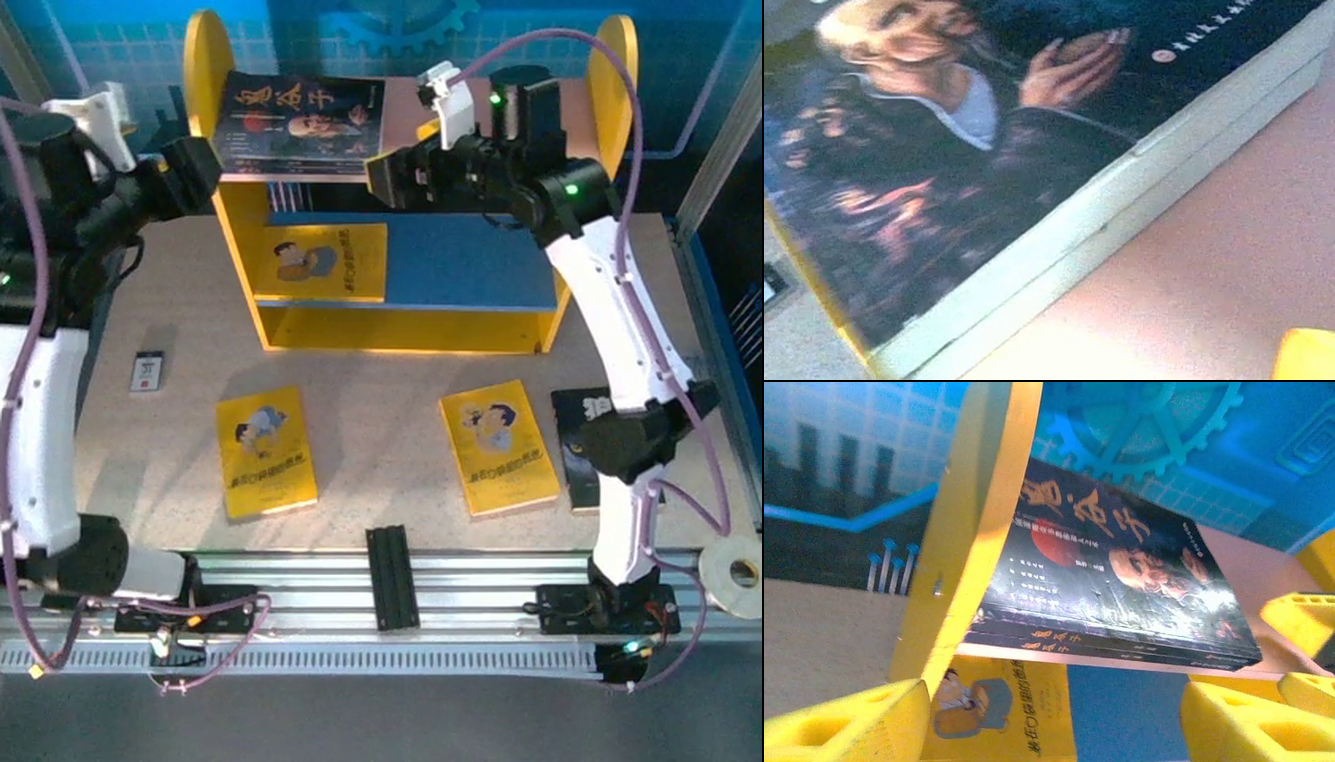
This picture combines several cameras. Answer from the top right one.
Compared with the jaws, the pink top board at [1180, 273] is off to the right.
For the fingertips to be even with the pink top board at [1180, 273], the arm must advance 4.1 cm.
